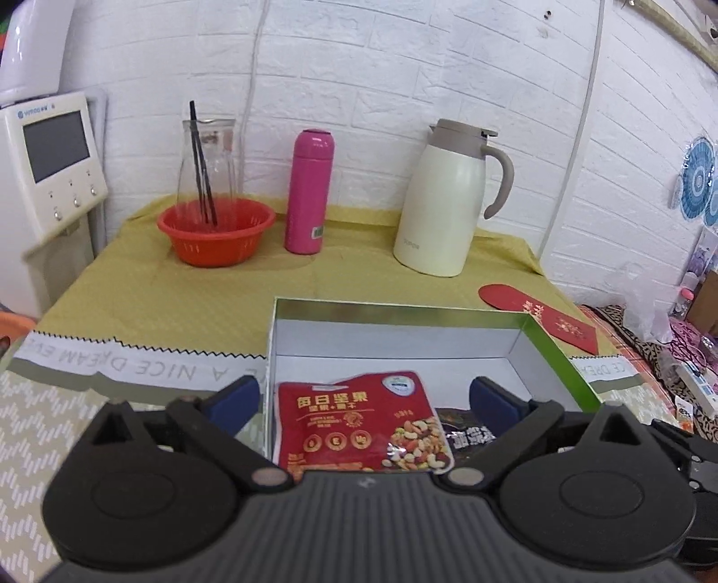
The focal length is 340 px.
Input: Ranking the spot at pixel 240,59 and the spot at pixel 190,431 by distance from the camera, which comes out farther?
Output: The spot at pixel 240,59
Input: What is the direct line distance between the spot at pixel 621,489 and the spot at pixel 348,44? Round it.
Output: 62 cm
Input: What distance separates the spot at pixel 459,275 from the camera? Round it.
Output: 59 cm
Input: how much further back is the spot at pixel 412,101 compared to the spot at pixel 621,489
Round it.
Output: 47 cm
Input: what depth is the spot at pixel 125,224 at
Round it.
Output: 50 cm
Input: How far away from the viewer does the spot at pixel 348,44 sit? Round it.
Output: 44 cm
